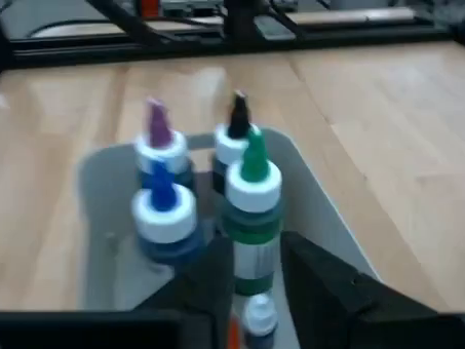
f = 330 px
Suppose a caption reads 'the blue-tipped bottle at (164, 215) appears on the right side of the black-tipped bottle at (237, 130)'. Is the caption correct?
No
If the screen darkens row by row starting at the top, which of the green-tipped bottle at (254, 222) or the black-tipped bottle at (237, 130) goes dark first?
The black-tipped bottle
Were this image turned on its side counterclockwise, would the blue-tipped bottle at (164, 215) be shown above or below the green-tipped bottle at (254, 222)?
Below
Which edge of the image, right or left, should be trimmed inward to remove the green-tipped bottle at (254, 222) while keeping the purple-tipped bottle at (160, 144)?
Right
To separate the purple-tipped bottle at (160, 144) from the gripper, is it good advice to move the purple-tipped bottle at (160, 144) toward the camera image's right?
No
